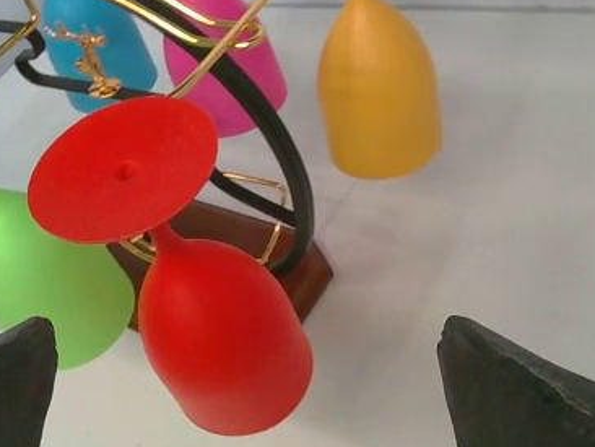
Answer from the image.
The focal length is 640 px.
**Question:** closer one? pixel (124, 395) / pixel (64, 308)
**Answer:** Pixel (64, 308)

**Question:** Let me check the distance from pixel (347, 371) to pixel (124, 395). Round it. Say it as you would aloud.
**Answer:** Seventeen centimetres

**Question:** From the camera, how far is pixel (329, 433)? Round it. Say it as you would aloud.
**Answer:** Forty-two centimetres

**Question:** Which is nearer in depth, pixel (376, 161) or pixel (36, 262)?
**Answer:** Pixel (36, 262)

